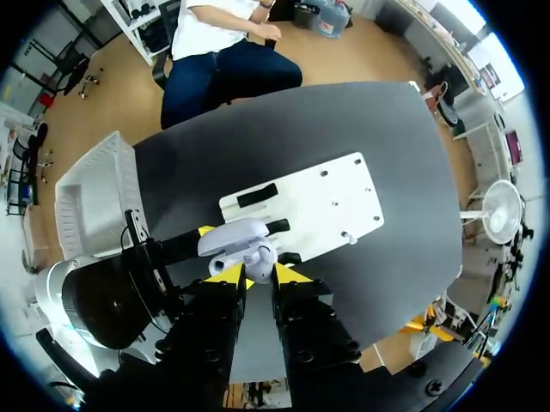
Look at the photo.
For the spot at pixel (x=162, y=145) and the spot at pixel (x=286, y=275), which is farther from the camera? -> the spot at pixel (x=162, y=145)
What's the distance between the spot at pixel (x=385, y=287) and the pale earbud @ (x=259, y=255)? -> ~37.7 centimeters
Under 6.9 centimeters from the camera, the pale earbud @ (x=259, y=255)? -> no
